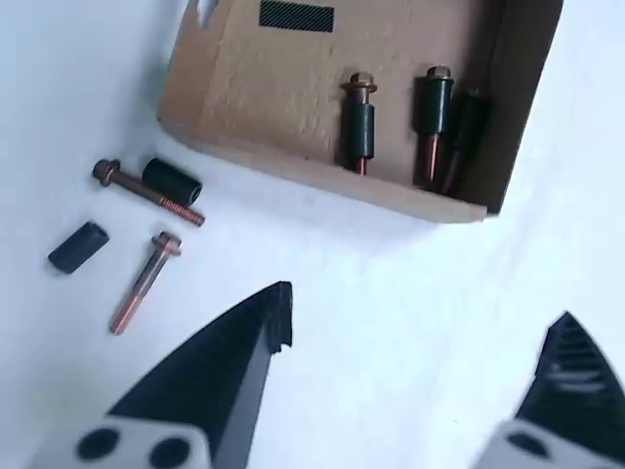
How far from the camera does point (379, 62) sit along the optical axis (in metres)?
0.298

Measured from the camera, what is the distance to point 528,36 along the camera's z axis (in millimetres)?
261

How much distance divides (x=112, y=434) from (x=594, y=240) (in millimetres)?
328

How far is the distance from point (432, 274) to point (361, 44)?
162 millimetres

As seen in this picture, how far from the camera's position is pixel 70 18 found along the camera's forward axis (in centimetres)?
28.8

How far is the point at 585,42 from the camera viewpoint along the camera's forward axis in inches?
12.29

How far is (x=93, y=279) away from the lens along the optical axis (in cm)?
28.7

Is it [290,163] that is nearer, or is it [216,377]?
[216,377]

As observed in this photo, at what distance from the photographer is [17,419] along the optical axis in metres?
0.282

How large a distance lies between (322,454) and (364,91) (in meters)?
0.241

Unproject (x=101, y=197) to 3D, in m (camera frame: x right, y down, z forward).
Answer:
(-0.144, -0.024, 0.288)

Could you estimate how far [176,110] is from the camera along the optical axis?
251 millimetres

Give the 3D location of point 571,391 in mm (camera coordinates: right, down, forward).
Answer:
(48, 30, 84)

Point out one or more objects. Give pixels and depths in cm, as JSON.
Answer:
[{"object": "tabletop", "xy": [391, 255], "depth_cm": 30.0}, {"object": "cardboard box", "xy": [293, 171], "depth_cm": 26.4}, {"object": "sleeve", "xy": [173, 182], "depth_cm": 27.6}]

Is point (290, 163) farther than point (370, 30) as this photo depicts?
No

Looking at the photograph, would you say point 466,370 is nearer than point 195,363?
No

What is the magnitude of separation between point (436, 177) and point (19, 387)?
0.304 m

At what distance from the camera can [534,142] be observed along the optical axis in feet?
1.013
